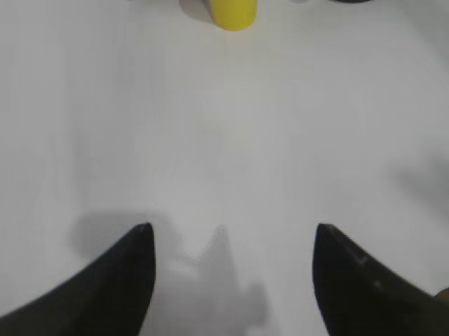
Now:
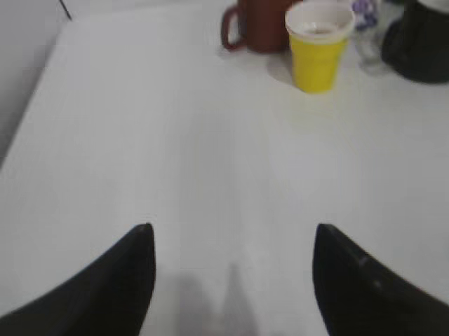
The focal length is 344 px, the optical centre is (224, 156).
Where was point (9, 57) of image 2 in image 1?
out of view
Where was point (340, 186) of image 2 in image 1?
[277, 134]
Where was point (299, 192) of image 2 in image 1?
[235, 148]
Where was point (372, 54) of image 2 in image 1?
out of view
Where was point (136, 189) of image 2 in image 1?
[49, 177]
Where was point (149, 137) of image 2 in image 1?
[52, 111]
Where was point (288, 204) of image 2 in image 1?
[226, 164]
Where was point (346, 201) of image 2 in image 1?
[285, 150]
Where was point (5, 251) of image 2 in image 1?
out of view
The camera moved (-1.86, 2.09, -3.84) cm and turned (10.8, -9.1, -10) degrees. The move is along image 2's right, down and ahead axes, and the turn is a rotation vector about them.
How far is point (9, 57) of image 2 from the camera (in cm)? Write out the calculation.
Match in image 1: out of view, so can't triangulate
Depth ≈ 48.9 cm
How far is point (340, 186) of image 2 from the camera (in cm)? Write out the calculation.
Match in image 1: (277, 134)
Lens distortion: small
Corrected for the turn = (277, 134) rotated by (-10.8, 9.1, 10) degrees = (333, 214)
Disparity in y = 214 - 186 = 28 px
Pixels from centre = 214 - 156 = 58 px
Depth = (focal length × move down - pixels from centre × move ahead) / disparity = (344 × 2.09 - 58 × (-3.84)) / 28 = (718.96 - (-222.72)) / 28 = 941.68 / 28 = 33.6 cm
